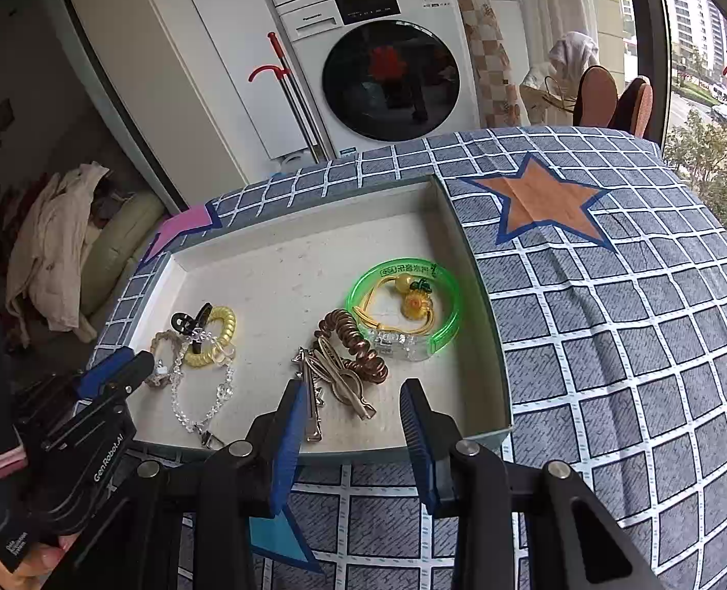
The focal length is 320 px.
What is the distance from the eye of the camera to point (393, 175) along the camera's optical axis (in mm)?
333

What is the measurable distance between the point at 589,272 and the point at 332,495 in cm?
22.5

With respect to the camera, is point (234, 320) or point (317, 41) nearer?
point (234, 320)

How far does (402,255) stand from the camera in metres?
0.247

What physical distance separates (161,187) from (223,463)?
1199 millimetres

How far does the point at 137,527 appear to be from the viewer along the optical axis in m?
0.041

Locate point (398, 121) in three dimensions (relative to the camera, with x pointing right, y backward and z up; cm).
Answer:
(13.8, -107.4, 66.1)

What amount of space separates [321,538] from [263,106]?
4.286 ft

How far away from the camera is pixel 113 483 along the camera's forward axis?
17.0 cm

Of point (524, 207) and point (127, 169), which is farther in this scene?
point (127, 169)

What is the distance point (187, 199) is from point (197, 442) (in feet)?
3.483

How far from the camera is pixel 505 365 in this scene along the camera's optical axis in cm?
13.4

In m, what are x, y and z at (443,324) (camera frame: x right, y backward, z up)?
(0.050, -0.191, -0.018)

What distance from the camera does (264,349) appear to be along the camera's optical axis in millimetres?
220

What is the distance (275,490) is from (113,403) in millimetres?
143

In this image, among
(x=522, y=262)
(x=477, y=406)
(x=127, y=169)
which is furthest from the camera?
(x=127, y=169)

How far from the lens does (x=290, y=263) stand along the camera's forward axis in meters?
0.277

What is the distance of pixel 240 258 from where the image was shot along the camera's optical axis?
30.6 centimetres

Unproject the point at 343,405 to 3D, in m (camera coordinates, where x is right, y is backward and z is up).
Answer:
(-0.012, -0.178, -0.065)

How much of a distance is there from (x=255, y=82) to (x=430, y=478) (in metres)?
1.299

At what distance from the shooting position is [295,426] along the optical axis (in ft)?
0.305

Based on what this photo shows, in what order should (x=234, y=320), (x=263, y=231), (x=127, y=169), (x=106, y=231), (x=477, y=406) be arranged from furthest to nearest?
(x=127, y=169), (x=106, y=231), (x=263, y=231), (x=234, y=320), (x=477, y=406)
